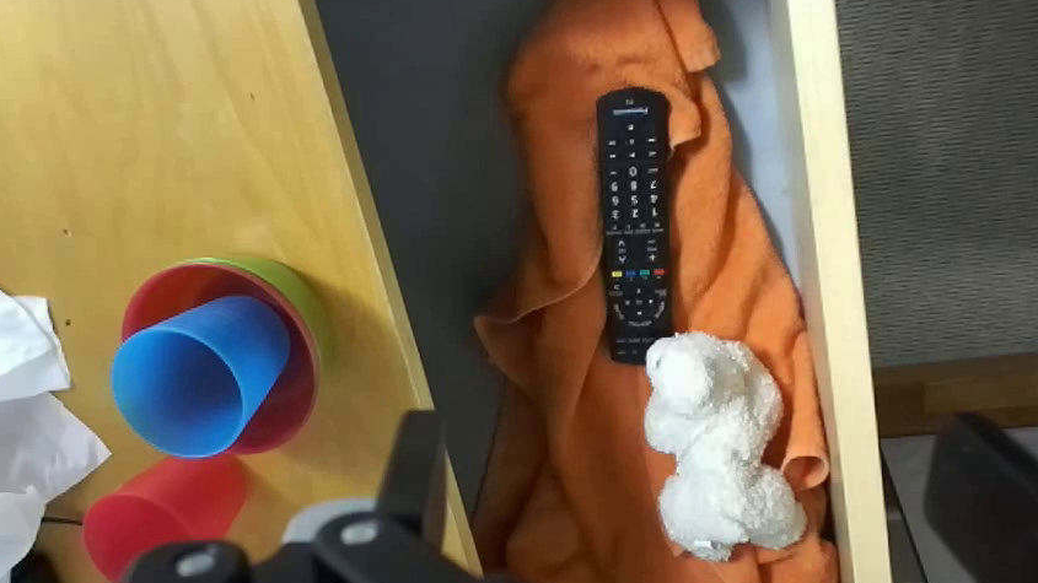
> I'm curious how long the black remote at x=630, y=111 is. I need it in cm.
20.9 centimeters
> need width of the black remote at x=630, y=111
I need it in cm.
5.0 centimeters
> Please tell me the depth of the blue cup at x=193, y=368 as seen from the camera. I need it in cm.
52.1 centimeters
